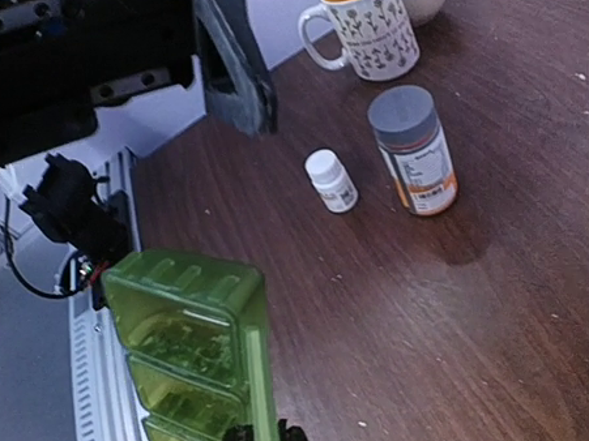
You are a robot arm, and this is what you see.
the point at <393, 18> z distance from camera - 0.449 m
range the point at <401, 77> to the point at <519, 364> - 0.359 m
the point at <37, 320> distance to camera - 0.544 m
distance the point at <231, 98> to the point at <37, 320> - 0.556 m
